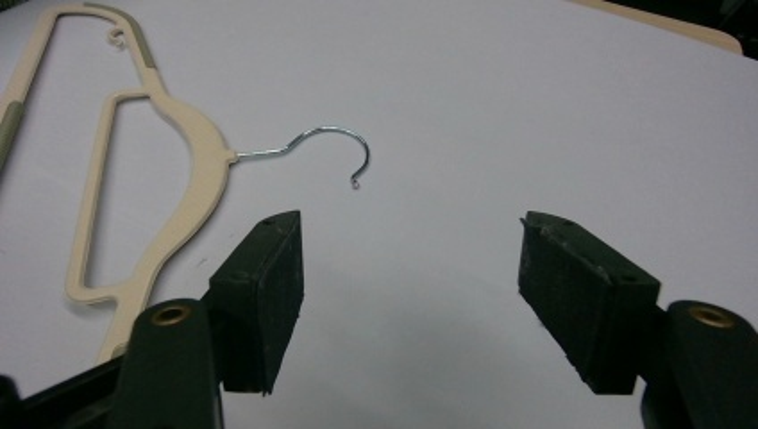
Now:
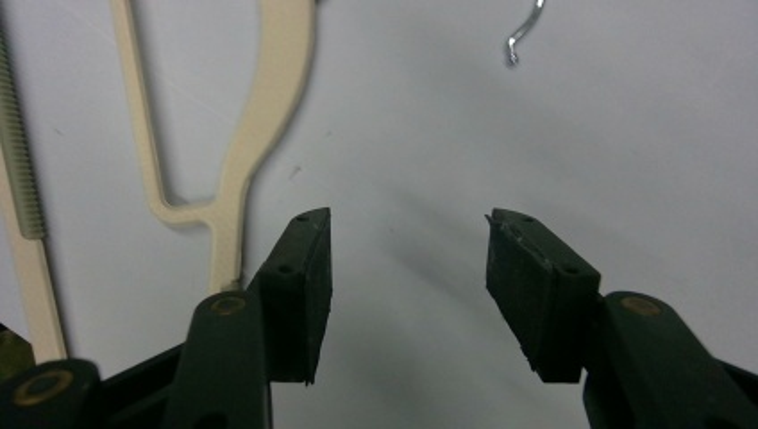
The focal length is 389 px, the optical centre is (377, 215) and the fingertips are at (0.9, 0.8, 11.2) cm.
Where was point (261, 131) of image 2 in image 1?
[179, 234]
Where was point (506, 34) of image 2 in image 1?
[351, 174]
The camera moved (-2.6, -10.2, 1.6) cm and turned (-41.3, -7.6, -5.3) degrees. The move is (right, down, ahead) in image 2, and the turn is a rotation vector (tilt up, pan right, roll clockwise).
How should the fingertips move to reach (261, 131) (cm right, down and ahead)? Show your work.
Match in image 1: (179, 234)
Lens distortion: small
Without the rotation = (179, 234) rotated by (41.3, 7.6, 5.3) degrees = (210, -108)
Parallax in y = -108 - 131 = -239 px
Pixels from centre = -108 - 215 = -323 px
Depth = (focal length * move down - pixels from centre * move ahead) / parallax = (389 * (-10.2) - (-323) * 1.6) / (-239) = (-3967.8 - (-516.8)) / (-239) = -3451 / (-239) = 14.4 cm
Right of the camera = (x - centre x) * depth / focal length = (261 - 377) * 14.4 / 389 = -4.3 cm
Down from the camera = (y - centre y) * depth / focal length = (131 - 215) * 14.4 / 389 = -3.1 cm
Offset = (right, down, depth) - fingertips = (-4.3, -3.1, 14.4) - (0.9, 0.8, 11.2) = (-5.2, -3.9, 3.2) cm
Between the fingers? no
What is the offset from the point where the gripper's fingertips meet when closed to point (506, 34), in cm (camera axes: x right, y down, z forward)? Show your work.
Match in image 1: (351, 174)
Lens distortion: small
Without the rotation = (351, 174) rotated by (41.3, 7.6, 5.3) degrees = (429, -208)
Parallax in y = -208 - 34 = -242 px
Pixels from centre = -208 - 215 = -423 px
Depth = (focal length * move down - pixels from centre * move ahead) / parallax = (389 * (-10.2) - (-423) * 1.6) / (-242) = (-3967.8 - (-676.8)) / (-242) = -3291 / (-242) = 13.6 cm
Right of the camera = (x - centre x) * depth / focal length = (506 - 377) * 13.6 / 389 = 4.5 cm
Down from the camera = (y - centre y) * depth / focal length = (34 - 215) * 13.6 / 389 = -6.3 cm
Offset = (right, down, depth) - fingertips = (4.5, -6.3, 13.6) - (0.9, 0.8, 11.2) = (3.6, -7.1, 2.4) cm
Between the fingers? no
